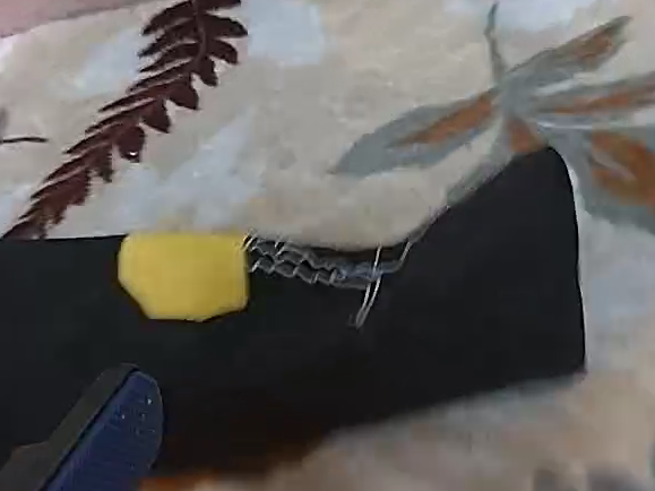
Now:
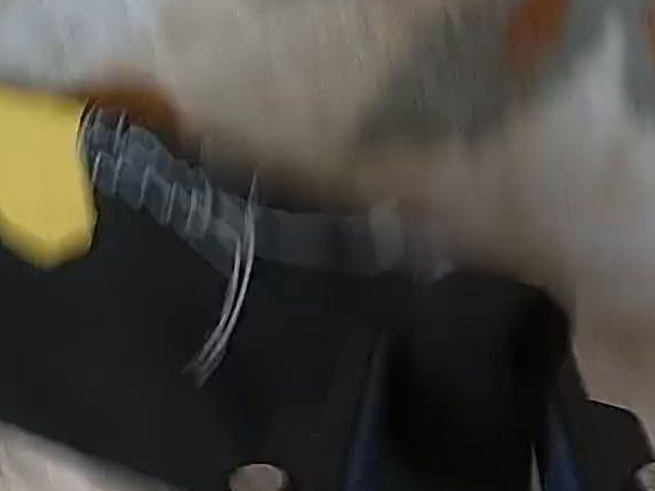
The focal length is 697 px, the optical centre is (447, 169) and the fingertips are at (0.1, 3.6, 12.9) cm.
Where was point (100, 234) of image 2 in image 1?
[253, 299]
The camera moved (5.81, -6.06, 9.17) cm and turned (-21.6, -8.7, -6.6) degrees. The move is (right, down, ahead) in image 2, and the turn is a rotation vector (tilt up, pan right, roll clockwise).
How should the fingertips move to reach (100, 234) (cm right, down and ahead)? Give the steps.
Match in image 1: (253, 299)
Lens distortion: too large to triangulate
Depth by eye ~ 17.5 cm
Right of the camera ~ -9.6 cm
Down from the camera ~ 1.8 cm
From the fingertips = (right, down, depth) - fingertips = (-9.6, 1.8, 17.5) - (0.1, 3.6, 12.9) = (-9.7, -1.8, 4.6) cm
Between the fingers? no
